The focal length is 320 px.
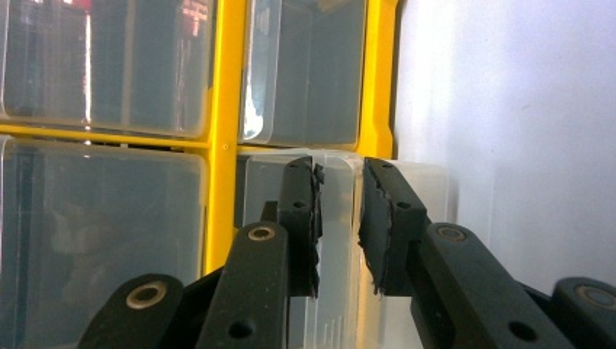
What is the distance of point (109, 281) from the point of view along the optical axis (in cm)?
13.1

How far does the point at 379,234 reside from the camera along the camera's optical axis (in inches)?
3.30

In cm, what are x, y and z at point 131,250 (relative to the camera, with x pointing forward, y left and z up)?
(13.5, 7.6, -3.3)

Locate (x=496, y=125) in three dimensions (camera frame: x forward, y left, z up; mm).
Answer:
(153, -92, 24)

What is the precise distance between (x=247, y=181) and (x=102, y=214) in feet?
0.21

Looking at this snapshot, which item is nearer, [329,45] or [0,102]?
[0,102]

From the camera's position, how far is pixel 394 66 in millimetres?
210

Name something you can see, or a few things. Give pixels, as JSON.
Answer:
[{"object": "drawer", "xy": [342, 240]}]

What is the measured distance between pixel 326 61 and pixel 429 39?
0.06m

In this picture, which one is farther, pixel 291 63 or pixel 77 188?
pixel 291 63

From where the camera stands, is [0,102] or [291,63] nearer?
[0,102]

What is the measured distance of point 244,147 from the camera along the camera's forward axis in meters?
0.16

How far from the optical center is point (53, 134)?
4.60 inches

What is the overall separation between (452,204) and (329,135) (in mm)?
78

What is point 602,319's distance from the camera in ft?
0.17

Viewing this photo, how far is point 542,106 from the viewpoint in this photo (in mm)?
137

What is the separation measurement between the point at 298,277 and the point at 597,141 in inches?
5.04

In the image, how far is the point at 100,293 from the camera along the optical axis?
129mm
